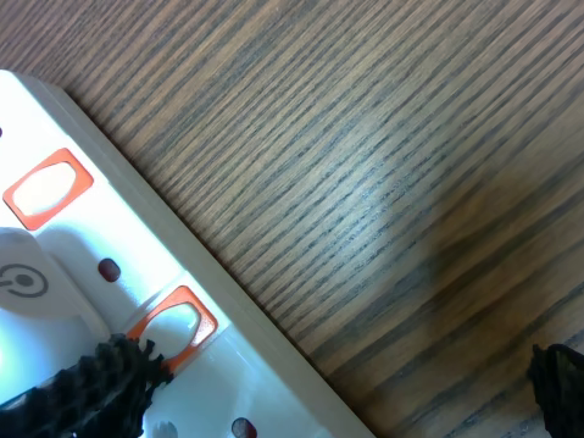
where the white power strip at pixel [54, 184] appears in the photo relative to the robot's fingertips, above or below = Above.
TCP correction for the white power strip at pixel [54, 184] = Left 8cm, up 3cm.
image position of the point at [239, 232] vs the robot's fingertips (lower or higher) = Higher.
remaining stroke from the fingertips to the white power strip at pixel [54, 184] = 3cm.
